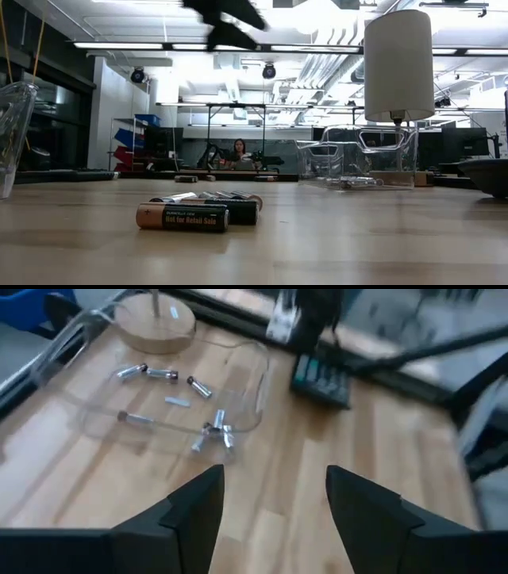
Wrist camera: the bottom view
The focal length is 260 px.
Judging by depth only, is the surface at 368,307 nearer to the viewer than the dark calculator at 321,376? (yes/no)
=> No.
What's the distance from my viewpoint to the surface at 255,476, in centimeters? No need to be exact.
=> 38
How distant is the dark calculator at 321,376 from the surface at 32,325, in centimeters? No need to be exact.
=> 187
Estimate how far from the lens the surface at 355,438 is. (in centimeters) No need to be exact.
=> 47
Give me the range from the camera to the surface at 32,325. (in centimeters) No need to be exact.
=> 153
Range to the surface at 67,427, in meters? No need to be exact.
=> 0.35
